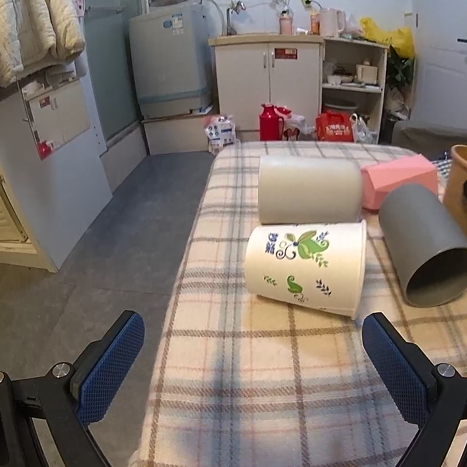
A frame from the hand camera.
In a left-right flipped copy of this picture, which side would the white paper cup seen at (x=313, y=265) be on relative to the light grey cup seen at (x=407, y=218), right or left?
Answer: Right.
Measuring horizontal pixel position from the image's left edge, is the light grey cup seen at (x=407, y=218) nearer to that edge than the white paper cup seen at (x=313, y=265)?
Answer: No.
If this photo were printed on thin paper and viewed from the printed side, on which side would the pink box seen at (x=381, y=179) be: right or left?
Answer: Right.
